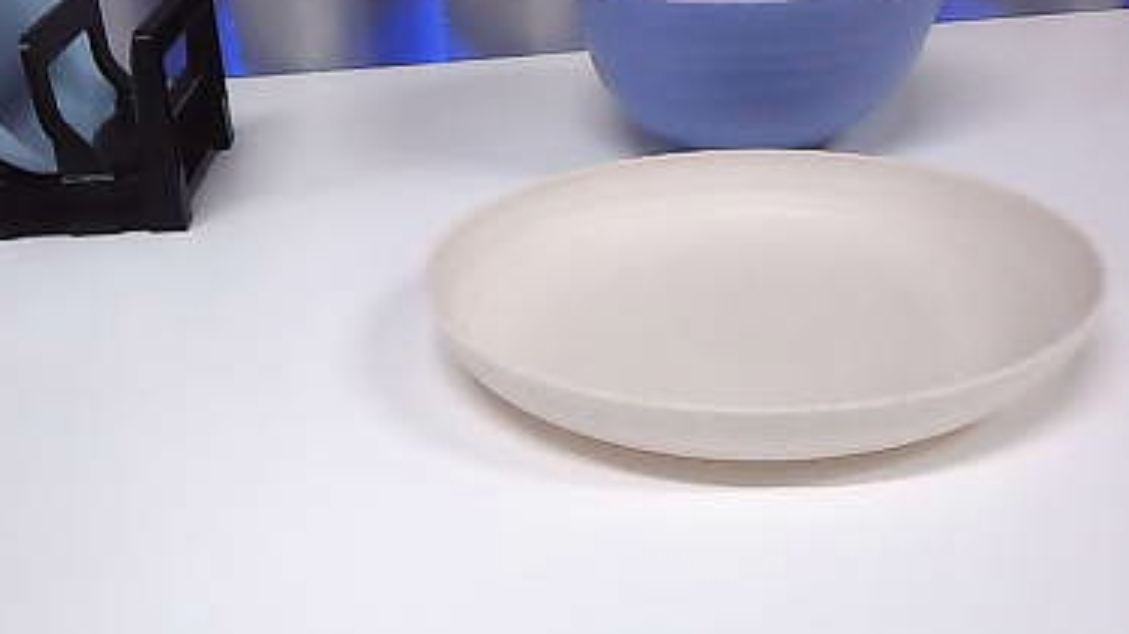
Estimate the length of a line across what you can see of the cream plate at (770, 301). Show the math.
True size ~ 18.8 cm
Opposite edges: (430, 306), (1100, 306)
Size in pixels = 1100 - 430 = 670 px
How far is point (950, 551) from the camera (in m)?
0.328
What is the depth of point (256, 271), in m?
0.515
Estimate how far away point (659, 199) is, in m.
0.491
